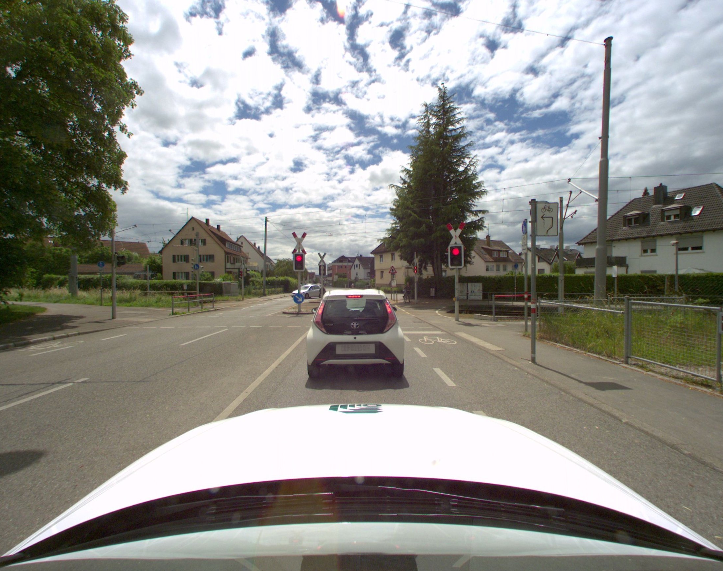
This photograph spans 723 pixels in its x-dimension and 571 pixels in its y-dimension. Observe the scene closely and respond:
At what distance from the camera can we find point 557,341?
7873 millimetres

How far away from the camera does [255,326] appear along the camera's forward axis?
39.3 ft

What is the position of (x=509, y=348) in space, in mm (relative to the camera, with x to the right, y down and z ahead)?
(3372, 1432, 7475)

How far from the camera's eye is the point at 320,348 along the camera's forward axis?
16.8ft

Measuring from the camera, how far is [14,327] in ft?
36.2

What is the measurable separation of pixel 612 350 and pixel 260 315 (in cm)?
1416

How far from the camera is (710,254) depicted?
93.2 feet

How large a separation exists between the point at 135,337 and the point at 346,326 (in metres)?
8.05

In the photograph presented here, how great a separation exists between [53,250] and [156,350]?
60.8 metres

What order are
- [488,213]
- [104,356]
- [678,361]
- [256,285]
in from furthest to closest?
1. [256,285]
2. [488,213]
3. [104,356]
4. [678,361]

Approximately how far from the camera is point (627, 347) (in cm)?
650

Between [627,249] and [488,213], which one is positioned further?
[627,249]

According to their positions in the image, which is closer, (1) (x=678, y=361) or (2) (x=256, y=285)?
(1) (x=678, y=361)

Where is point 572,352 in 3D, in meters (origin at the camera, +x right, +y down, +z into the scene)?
(4.44, 1.40, 6.93)

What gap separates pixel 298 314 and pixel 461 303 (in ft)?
44.1

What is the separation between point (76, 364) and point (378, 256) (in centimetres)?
5232

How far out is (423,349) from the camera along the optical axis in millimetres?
7486

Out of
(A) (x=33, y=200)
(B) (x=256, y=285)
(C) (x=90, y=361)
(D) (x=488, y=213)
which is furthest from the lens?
(B) (x=256, y=285)

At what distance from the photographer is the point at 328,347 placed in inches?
200

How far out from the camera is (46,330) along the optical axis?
34.4 ft

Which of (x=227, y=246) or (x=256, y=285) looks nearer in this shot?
(x=256, y=285)

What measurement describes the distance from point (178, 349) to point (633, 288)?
2786 centimetres

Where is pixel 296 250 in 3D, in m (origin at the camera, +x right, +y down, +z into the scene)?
(-3.57, -1.89, 17.31)
